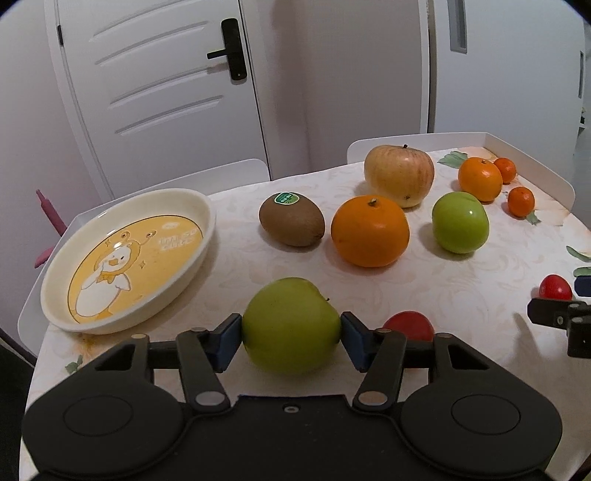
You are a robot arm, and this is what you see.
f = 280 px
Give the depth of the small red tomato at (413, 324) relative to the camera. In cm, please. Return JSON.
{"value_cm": 14.3}
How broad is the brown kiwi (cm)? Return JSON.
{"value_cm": 5.6}
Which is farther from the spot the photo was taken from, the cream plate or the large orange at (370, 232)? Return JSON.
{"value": "cream plate"}
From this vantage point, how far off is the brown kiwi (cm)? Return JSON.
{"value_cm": 22.4}
